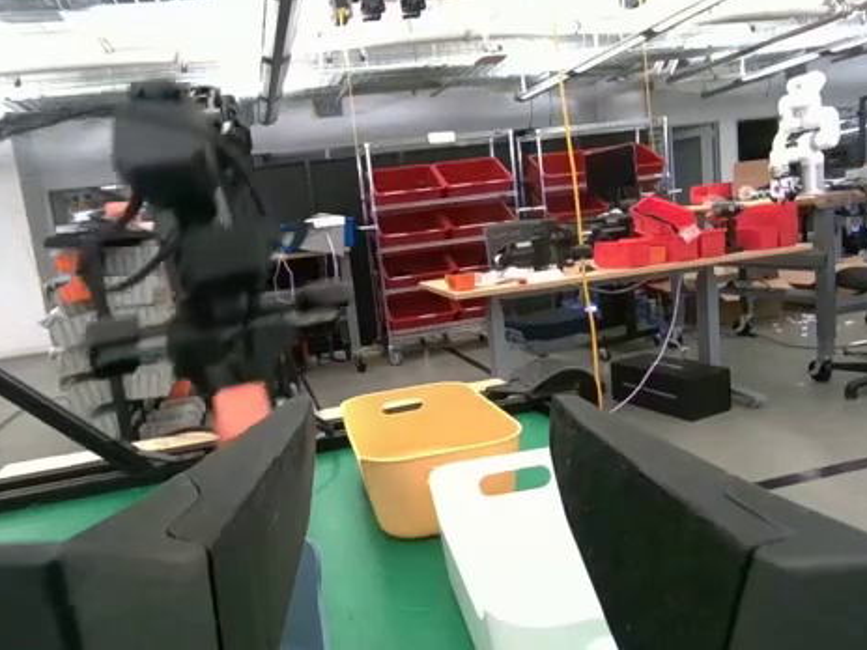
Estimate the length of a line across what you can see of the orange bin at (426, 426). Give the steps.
Real size ≈ 14.0 cm
Edge pixels: (363, 476), (519, 425)
Size in the image = √((519 − 363)² + (476 − 425)²) = 164 px
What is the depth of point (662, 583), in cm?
7.2
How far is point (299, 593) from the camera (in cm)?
36.3
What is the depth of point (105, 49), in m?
4.123
